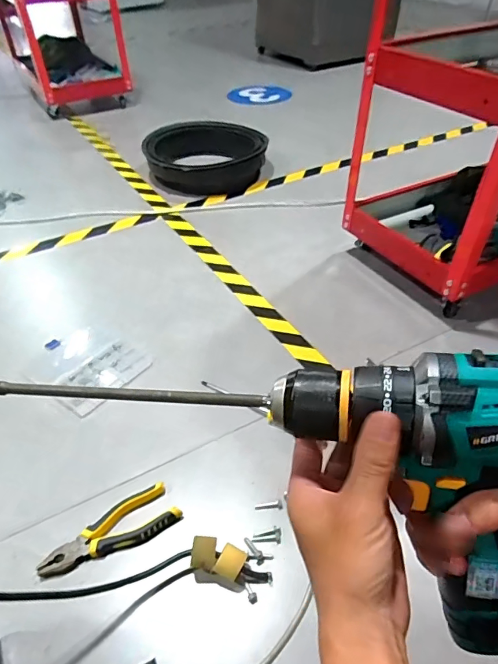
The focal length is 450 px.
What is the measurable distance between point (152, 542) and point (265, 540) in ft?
0.510

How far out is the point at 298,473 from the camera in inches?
10.62

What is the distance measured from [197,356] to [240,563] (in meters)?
0.434

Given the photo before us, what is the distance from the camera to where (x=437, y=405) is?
0.733 ft

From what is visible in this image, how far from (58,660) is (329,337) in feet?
2.273

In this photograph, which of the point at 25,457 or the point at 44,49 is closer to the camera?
the point at 25,457

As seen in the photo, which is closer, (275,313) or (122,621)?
(122,621)

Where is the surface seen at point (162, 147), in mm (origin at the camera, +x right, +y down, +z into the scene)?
(-274, -573, 1544)

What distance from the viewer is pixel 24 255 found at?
1.186 metres

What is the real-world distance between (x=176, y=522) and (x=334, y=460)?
1.343 feet

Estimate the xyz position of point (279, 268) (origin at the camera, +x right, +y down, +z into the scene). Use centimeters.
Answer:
(7.7, -14.7, 114.0)

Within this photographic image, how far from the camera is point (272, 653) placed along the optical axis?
47.9 cm

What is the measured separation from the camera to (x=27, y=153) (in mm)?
1560

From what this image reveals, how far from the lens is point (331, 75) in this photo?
2.416 metres

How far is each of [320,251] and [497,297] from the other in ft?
1.447

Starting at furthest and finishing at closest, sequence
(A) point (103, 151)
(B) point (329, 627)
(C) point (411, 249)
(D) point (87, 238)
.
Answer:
(A) point (103, 151) → (D) point (87, 238) → (C) point (411, 249) → (B) point (329, 627)

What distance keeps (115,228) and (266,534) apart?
957mm

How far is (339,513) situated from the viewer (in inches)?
8.98

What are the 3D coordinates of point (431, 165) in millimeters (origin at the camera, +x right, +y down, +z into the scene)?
(641, -565, 1666)

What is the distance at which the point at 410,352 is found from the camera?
2.859 ft

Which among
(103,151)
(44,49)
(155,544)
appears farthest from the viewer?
(44,49)

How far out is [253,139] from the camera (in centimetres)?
156.6

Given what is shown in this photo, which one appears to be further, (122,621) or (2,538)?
(2,538)
